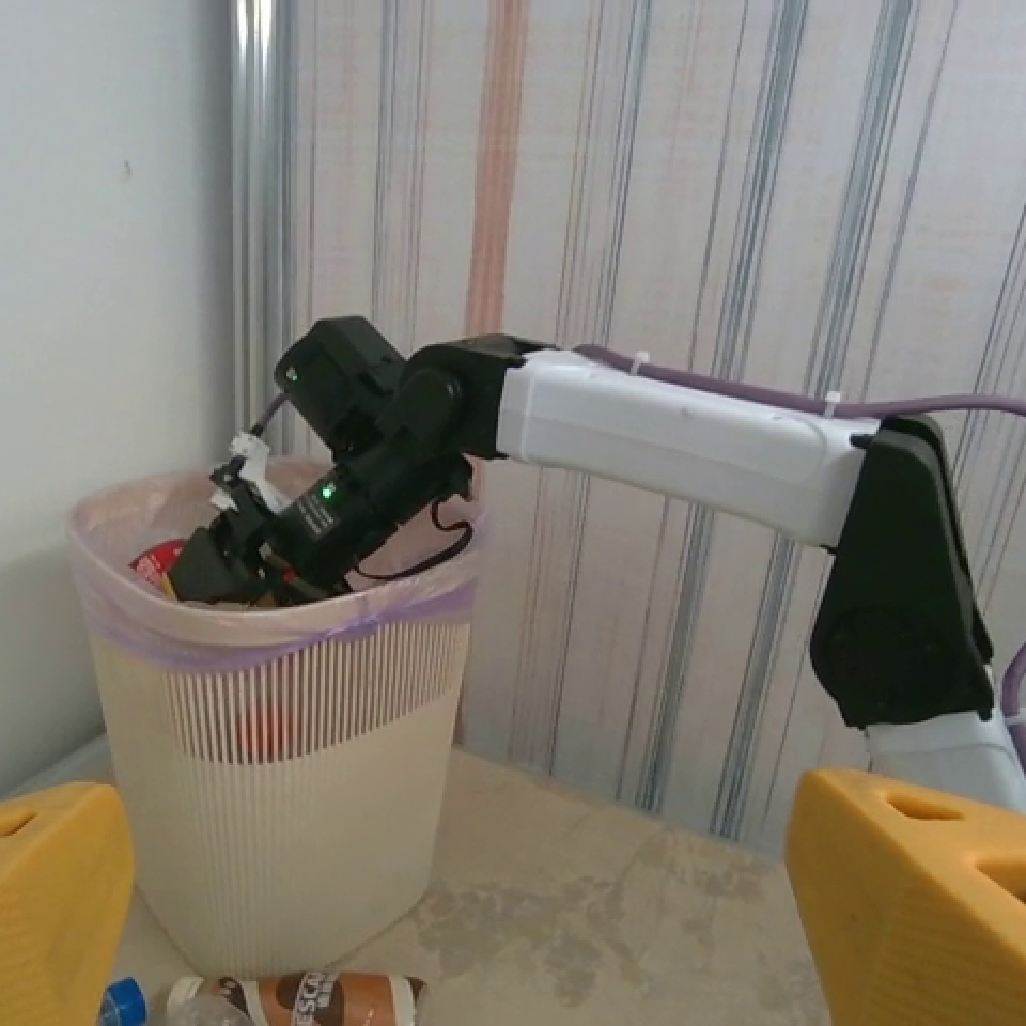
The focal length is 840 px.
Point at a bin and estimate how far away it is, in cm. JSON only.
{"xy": [278, 736], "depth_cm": 48.2}
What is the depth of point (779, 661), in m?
0.736
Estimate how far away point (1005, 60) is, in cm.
55.8
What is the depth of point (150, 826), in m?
0.550
